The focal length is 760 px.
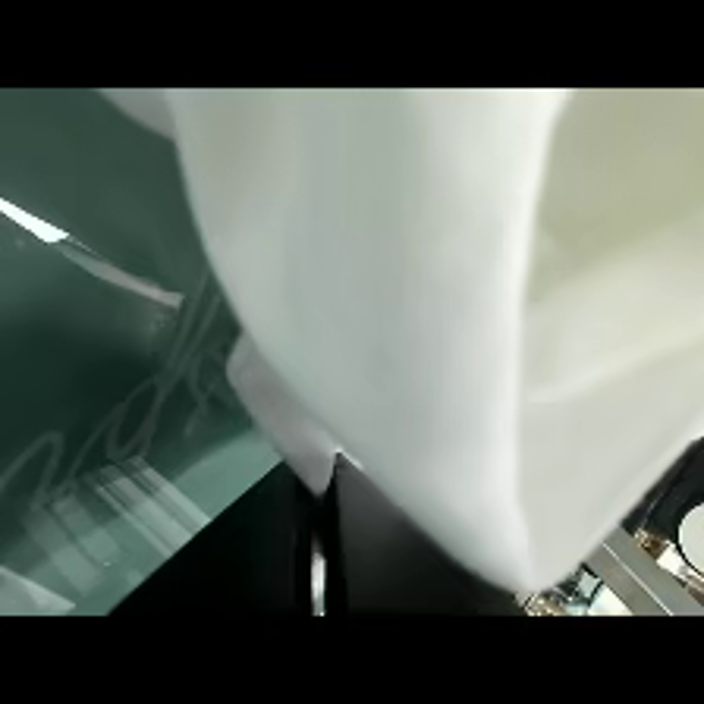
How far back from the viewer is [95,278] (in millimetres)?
107

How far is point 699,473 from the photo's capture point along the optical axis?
428 mm

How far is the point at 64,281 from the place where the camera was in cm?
10.3

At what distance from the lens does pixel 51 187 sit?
9.3 centimetres

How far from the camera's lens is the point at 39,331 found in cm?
10.4

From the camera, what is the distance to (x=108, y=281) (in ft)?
0.358

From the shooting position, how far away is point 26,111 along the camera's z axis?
0.085 meters

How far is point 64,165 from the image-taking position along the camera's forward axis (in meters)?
0.093

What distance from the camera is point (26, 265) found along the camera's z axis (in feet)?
0.316
